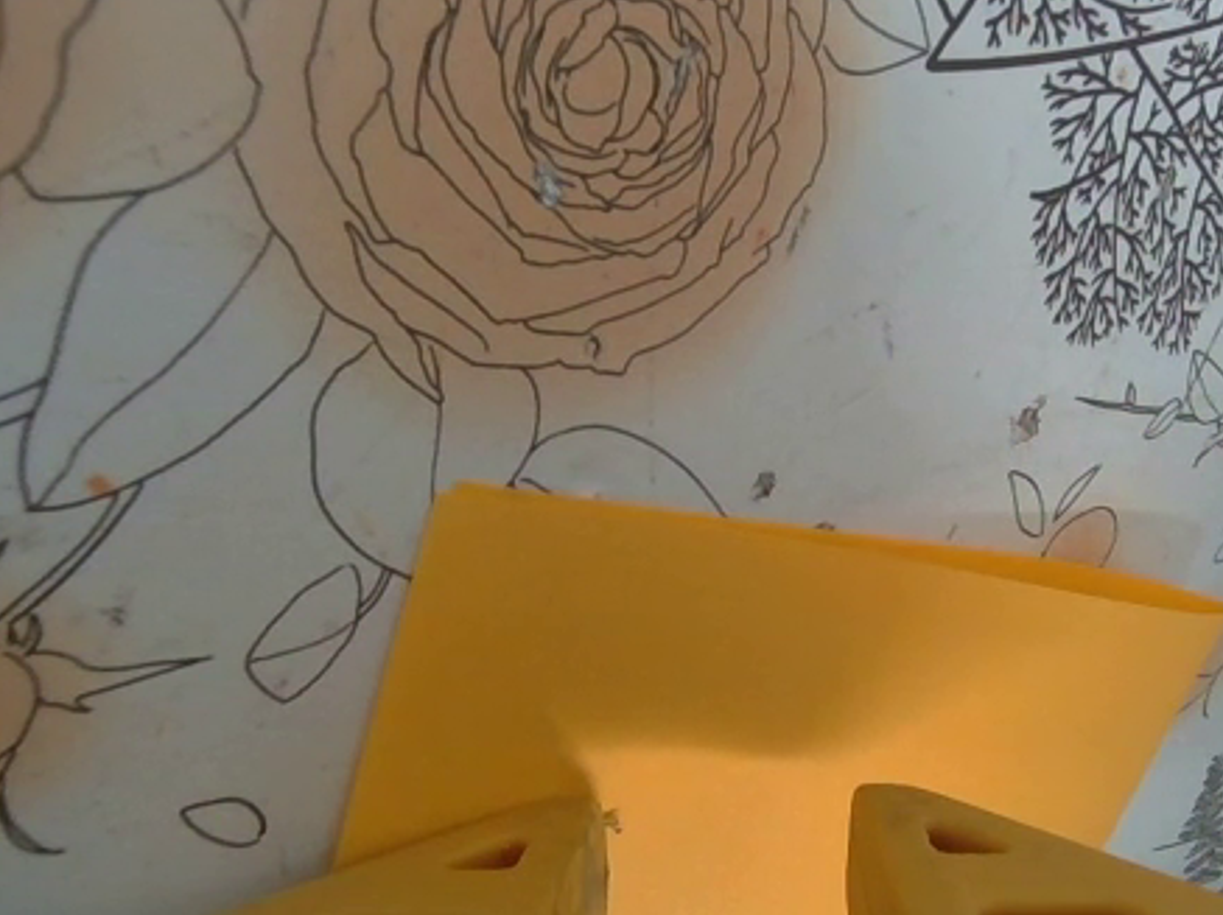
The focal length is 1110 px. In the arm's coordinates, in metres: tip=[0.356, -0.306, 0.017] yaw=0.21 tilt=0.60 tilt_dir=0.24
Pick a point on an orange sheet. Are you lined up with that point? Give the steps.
Orange sheet: pixel (709, 672)
Going straight down, the gripper lands at: (696, 814)
Error right in the picture ≈ 0.002 m
Error up in the picture ≈ 0.015 m
Picture right, in the arm's axes = (cos(yaw), sin(yaw)) = (cos(0.21), sin(0.21)) = (0.978, 0.208)
Picture up, in the arm's axes = (-sin(yaw), cos(yaw)) = (-0.208, 0.978)
Move = error right · picture right + error up · picture up = 0.002 · (0.978, 0.208) + 0.015 · (-0.208, 0.978) = (-0.001, 0.015) m
New position = tip + move = (0.356, -0.306) + (-0.001, 0.015) = (0.355, -0.291) m
Distance to move = √((-0.001)² + 0.015²) = 0.015 m
Lined up (within 0.02 m)? 0.015 < 0.02, so yes
